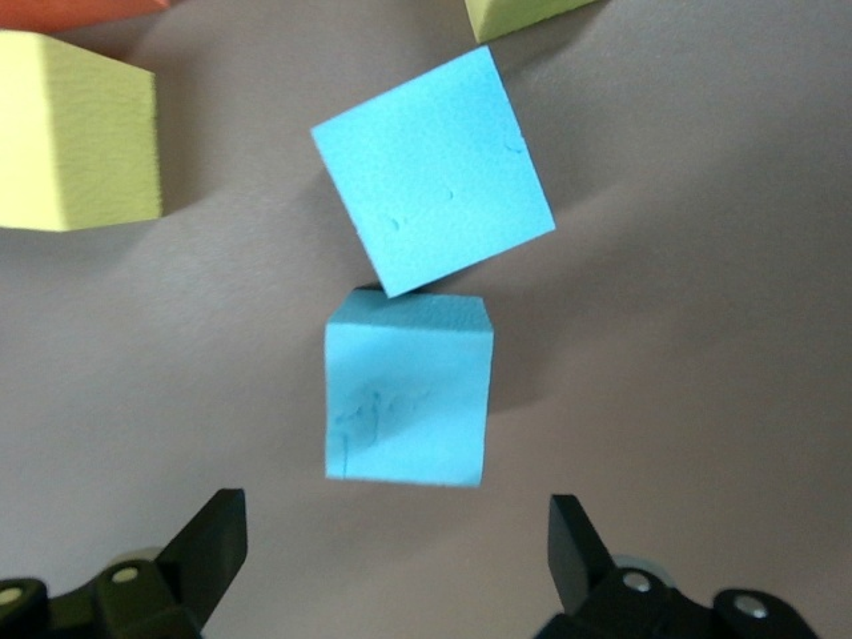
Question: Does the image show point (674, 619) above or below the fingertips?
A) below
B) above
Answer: A) below

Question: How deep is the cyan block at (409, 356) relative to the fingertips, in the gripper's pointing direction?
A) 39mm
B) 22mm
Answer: B) 22mm

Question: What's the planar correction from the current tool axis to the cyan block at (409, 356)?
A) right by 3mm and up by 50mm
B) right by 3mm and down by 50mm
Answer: A) right by 3mm and up by 50mm

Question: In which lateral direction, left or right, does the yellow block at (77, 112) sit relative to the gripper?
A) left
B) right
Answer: A) left

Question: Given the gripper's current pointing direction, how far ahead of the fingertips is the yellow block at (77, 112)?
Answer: 20mm

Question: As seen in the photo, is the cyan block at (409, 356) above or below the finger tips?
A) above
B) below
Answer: A) above

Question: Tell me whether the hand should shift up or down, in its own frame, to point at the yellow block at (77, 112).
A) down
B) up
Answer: B) up

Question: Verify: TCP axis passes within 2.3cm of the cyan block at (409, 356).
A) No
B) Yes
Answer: A) No

